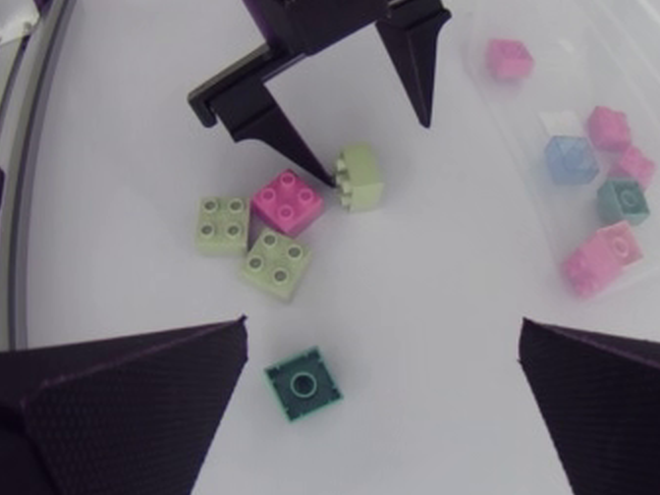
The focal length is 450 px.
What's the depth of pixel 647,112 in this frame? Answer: 14.8 centimeters.
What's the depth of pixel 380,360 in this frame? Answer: 25.0 centimeters.
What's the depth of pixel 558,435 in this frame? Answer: 7.5 centimeters.
